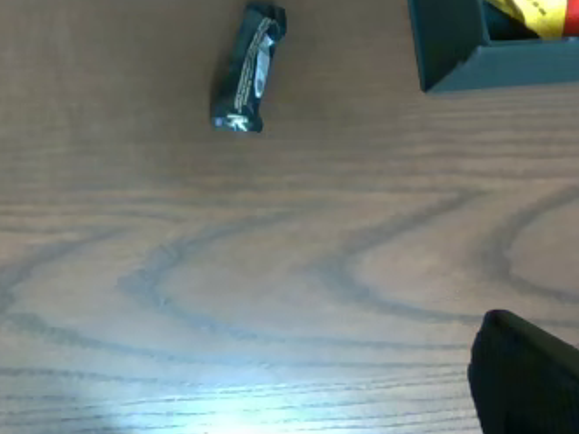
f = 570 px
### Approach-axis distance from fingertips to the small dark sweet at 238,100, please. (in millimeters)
240 mm forward.

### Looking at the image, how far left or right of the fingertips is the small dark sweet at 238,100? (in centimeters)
Something like 1.9 cm right.

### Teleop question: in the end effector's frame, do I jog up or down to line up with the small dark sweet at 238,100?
Move the gripper down.

